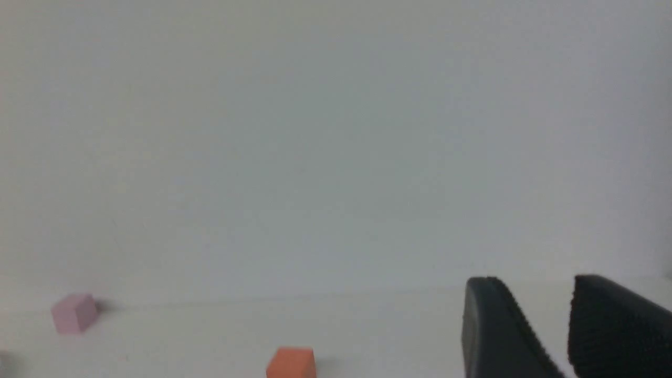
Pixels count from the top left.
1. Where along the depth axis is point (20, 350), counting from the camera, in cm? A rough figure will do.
57 cm
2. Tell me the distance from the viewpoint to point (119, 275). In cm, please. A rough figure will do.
63 cm
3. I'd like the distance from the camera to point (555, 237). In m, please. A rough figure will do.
0.58 m
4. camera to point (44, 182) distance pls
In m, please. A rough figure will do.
0.59 m
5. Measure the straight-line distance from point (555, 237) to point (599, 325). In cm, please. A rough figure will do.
52 cm
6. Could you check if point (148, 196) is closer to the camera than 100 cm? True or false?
true
